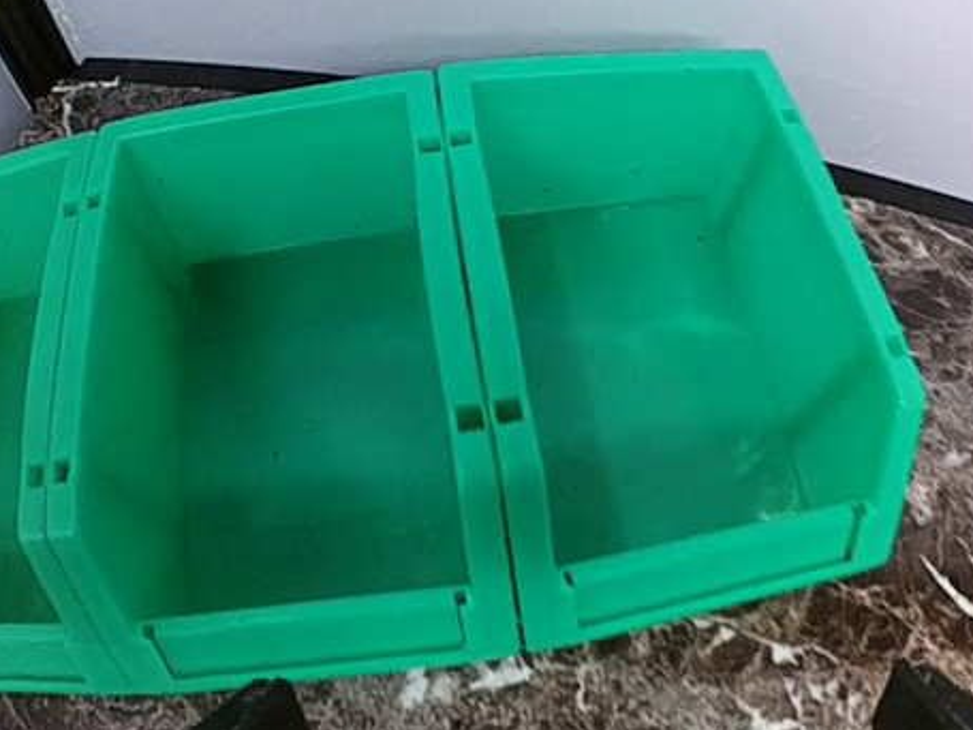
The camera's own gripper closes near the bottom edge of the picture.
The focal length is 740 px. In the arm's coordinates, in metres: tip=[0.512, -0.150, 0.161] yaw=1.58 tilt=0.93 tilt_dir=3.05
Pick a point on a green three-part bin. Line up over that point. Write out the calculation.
Green three-part bin: pixel (492, 358)
Spot straight below the gripper: (535, 716)
Error right in the picture ≈ -0.016 m
Error up in the picture ≈ 0.088 m
Picture right, in the arm's axes = (cos(yaw), sin(yaw)) = (cos(1.58), sin(1.58)) = (-0.009, 1.000)
Picture up, in the arm's axes = (-sin(yaw), cos(yaw)) = (-1.000, -0.009)
Move = error right · picture right + error up · picture up = -0.016 · (-0.009, 1.000) + 0.088 · (-1.000, -0.009) = (-0.088, -0.017) m
Target = tip + move = (0.512, -0.150) + (-0.088, -0.017) = (0.424, -0.167) m
Length of the move = √((-0.088)² + (-0.017)²) = 0.090 m
Lined up already (within 0.02 m)? 0.090 ≥ 0.02, so no
